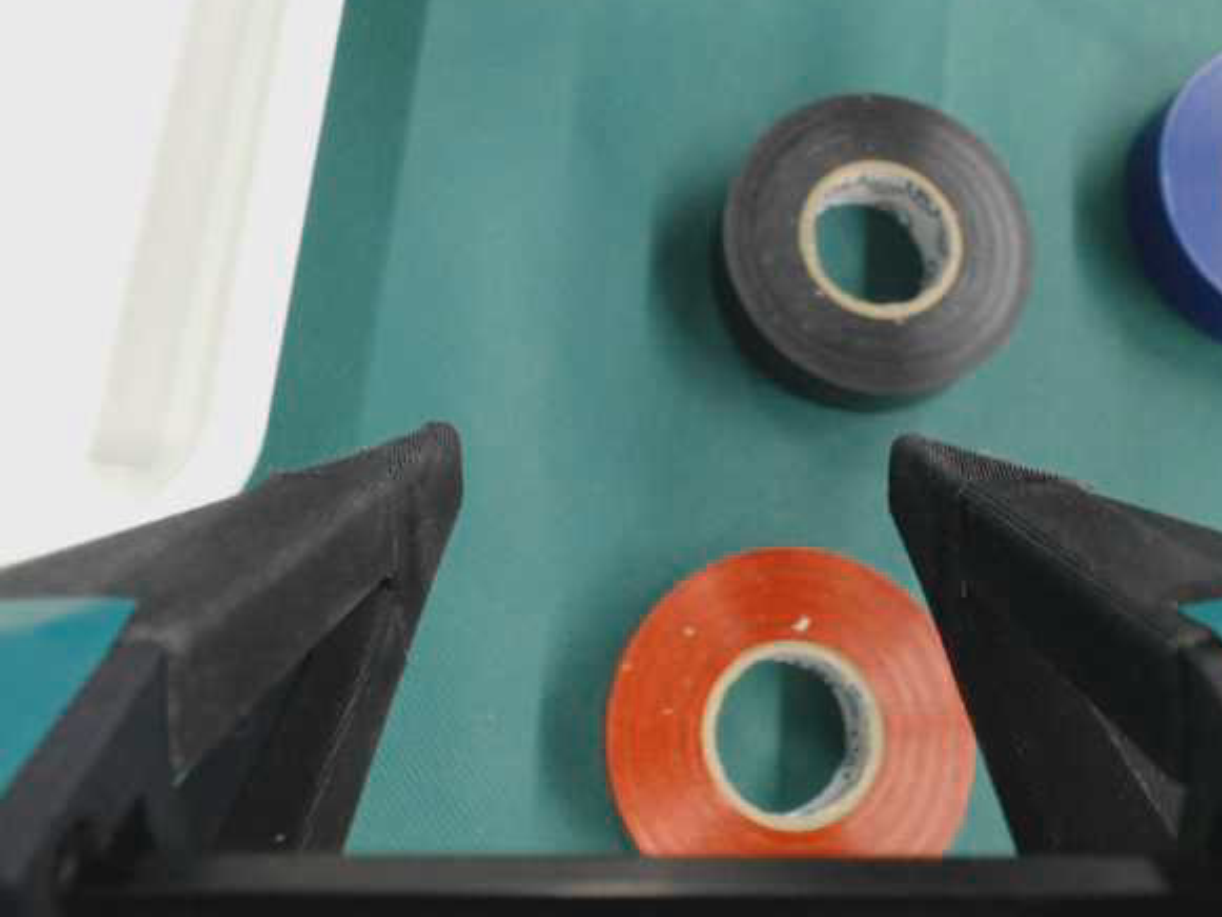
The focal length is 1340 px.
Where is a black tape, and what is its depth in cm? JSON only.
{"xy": [848, 358], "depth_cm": 28.3}
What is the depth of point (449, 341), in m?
0.289
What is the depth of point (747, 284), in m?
0.284
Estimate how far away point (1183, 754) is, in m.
0.096
